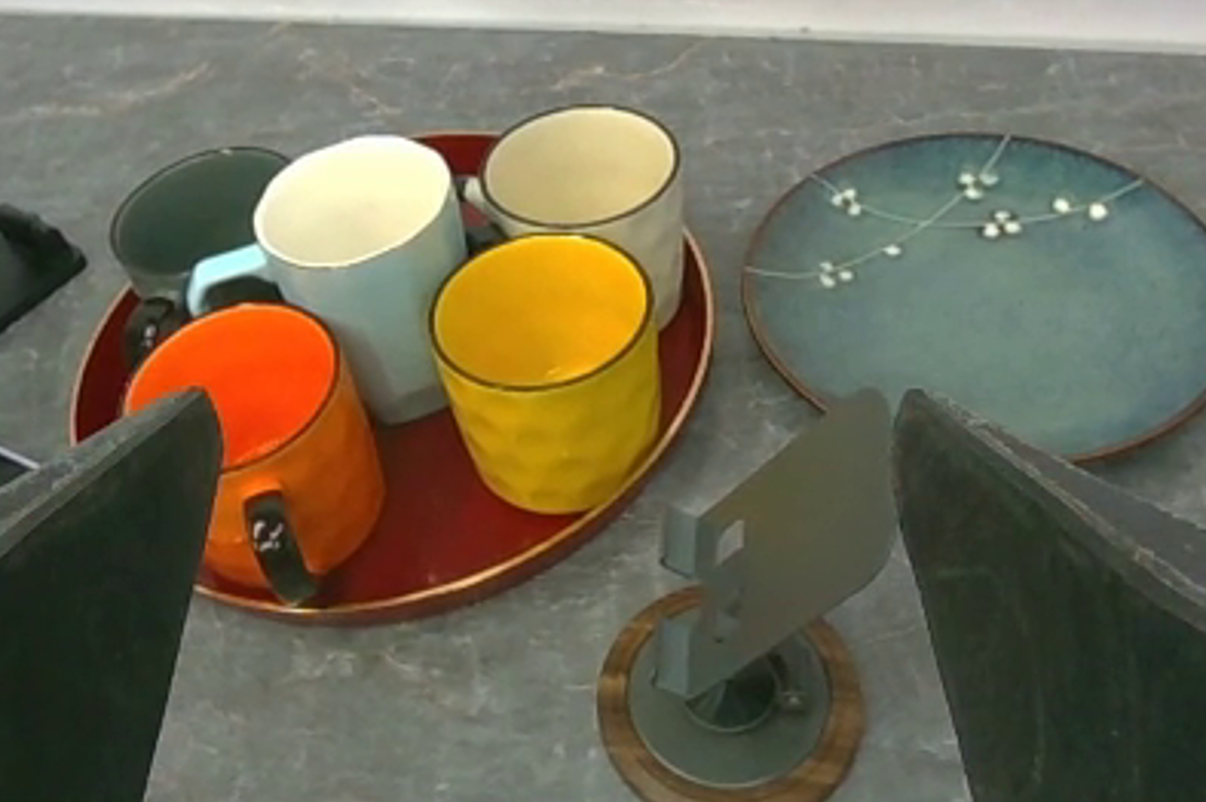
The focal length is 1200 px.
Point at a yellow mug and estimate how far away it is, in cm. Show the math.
Pixel: (543, 326)
Edge pixels: (533, 236), (561, 513)
Apparent size = √((561 - 533)² + (513 - 236)²) = 278 px
Actual size ≈ 11.3 cm
Depth = focal length × actual size / apparent size = 1200 × 11.3 / 278 = 48.8 cm
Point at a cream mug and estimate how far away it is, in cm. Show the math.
Pixel: (583, 172)
Edge pixels: (507, 132), (685, 239)
Apparent size = √((685 - 507)² + (239 - 132)²) = 208 px
Actual size ≈ 9.6 cm
Depth = focal length × actual size / apparent size = 1200 × 9.6 / 208 = 55.4 cm
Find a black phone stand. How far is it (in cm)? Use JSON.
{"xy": [26, 264], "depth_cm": 66.9}
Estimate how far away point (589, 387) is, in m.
0.440
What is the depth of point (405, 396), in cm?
52.0
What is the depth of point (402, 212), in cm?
48.0
